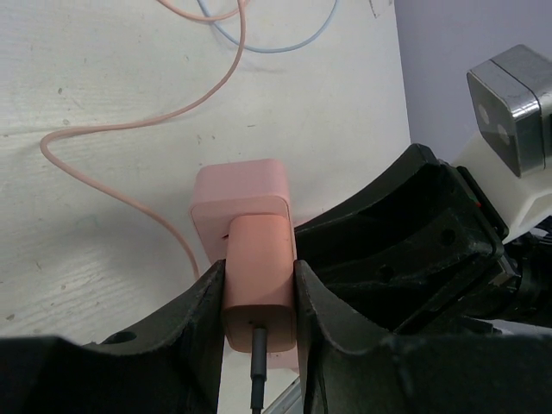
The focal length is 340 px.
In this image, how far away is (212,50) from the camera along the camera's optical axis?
0.29 meters

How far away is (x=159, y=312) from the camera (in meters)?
0.09

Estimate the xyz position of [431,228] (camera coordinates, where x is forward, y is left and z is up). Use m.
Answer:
(0.150, -0.067, -0.009)

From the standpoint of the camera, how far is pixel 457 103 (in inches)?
23.77

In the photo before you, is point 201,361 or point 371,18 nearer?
point 201,361

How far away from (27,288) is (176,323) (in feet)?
0.53

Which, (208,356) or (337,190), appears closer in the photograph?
(208,356)

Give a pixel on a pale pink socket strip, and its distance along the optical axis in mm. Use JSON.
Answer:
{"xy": [242, 194], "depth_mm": 138}

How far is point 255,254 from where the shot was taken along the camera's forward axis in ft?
0.42

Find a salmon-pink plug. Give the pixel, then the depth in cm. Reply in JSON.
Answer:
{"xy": [260, 276], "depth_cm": 12.0}

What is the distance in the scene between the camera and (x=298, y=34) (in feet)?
1.24

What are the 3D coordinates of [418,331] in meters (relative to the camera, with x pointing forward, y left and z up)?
(0.170, -0.070, -0.062)

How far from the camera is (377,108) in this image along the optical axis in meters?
0.52

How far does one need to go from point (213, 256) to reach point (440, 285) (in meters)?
0.10

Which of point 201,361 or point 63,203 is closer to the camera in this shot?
point 201,361

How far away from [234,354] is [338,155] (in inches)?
10.45

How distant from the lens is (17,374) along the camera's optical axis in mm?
33

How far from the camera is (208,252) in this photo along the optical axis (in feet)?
0.52

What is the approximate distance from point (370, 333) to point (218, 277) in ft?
0.22
